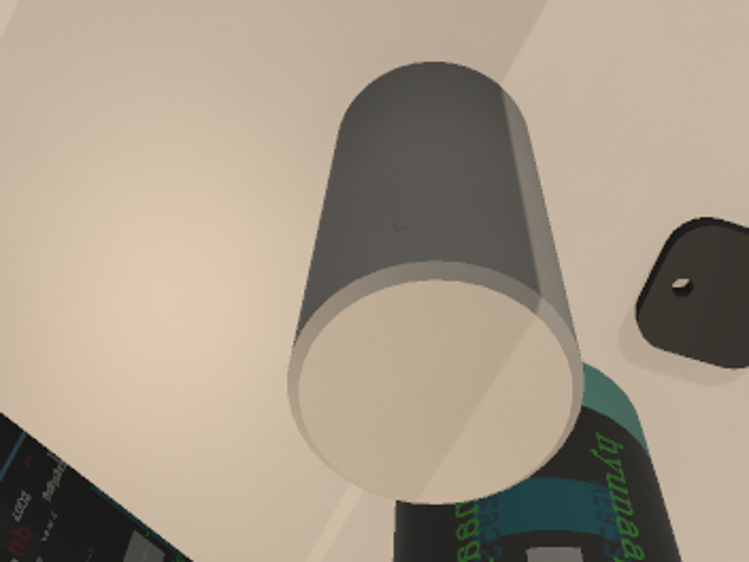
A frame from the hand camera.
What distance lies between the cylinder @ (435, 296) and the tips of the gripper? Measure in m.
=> 0.022 meters
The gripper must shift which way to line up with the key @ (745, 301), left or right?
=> Right
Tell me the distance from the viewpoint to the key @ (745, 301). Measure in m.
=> 0.187 meters
